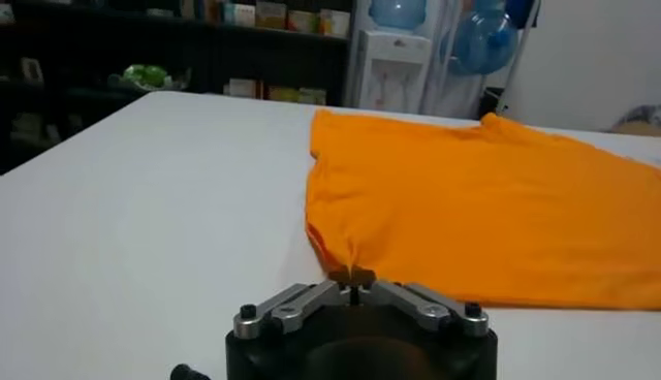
nearer of the spot at pixel (193, 74) and the shirt at (485, 207):
The shirt at (485, 207)
distance between the shirt at (485, 207) and the spot at pixel (557, 284):
120 mm
the spot at pixel (552, 356) observed depth:
213 mm
camera range to the spot at pixel (502, 193):
407 mm
camera proximity the spot at pixel (97, 329) vs the spot at pixel (557, 284):
The spot at pixel (97, 329)
the spot at pixel (488, 88) camera distance:
1869 mm
the spot at pixel (488, 88) → the spot at pixel (502, 193) length:
1709 mm
depth to the spot at pixel (495, 256):
296 mm
